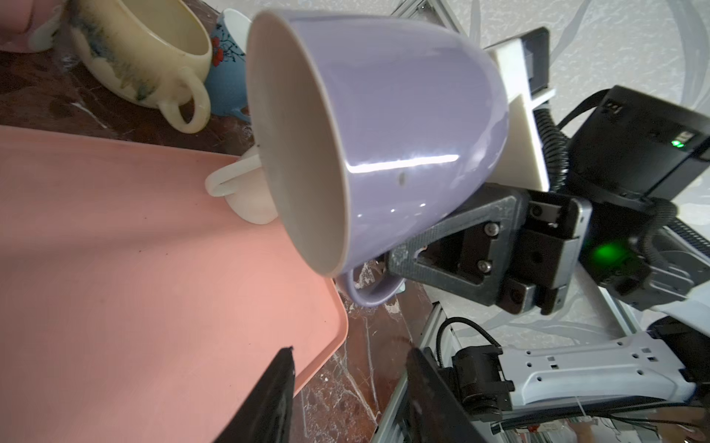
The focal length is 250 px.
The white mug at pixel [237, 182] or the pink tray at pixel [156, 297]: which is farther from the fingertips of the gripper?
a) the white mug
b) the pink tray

a

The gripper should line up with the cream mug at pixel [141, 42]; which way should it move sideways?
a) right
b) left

b

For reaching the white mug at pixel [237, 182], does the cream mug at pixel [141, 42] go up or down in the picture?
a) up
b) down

b

